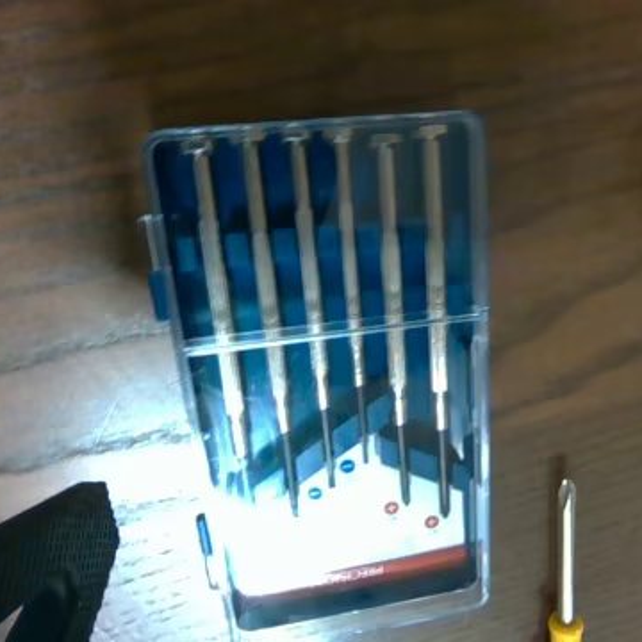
Prompt: How far forward must the end effector still travel before its fingertips come level with the screwdriver-bit case seen at (316, 357), in cm? Number only.
Response: 5.0

Prompt: Side offset from my fingertips to the screwdriver-bit case seen at (316, 357), in cm? Number only. Positive means left.
Response: 1.7

Prompt: As viewed from the wrist camera, by how much is the screwdriver-bit case seen at (316, 357) above or below the gripper's line, in cm? Number only. Positive means down.
Response: -0.5

